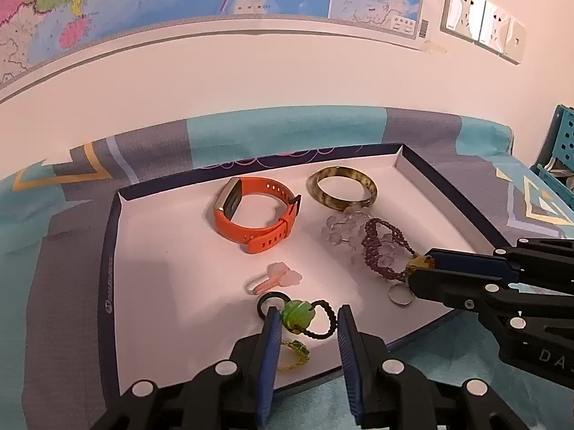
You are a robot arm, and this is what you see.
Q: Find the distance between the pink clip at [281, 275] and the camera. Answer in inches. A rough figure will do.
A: 7in
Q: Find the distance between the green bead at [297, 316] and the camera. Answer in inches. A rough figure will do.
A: 5in
